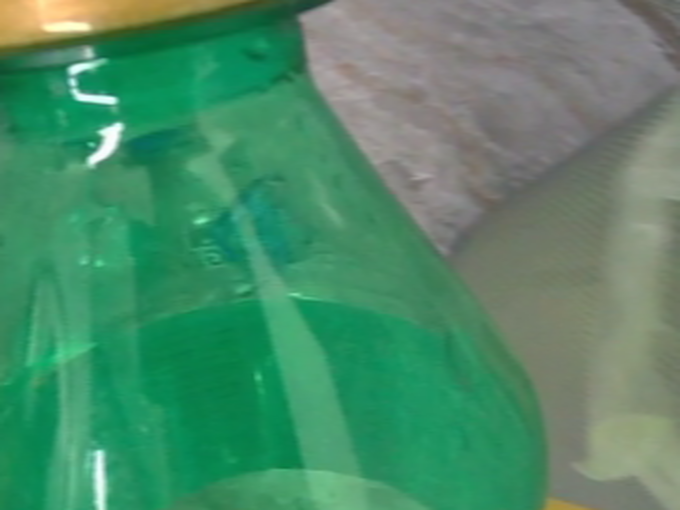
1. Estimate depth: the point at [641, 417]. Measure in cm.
22.6 cm
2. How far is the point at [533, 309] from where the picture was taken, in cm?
31.8 cm
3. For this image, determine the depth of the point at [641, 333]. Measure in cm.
22.7 cm
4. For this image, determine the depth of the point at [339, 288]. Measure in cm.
6.7 cm
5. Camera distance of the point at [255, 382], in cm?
6.1 cm
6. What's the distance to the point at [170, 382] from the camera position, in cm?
5.9 cm
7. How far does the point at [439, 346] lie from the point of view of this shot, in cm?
7.0 cm
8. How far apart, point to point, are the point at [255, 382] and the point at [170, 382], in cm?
0.7 cm
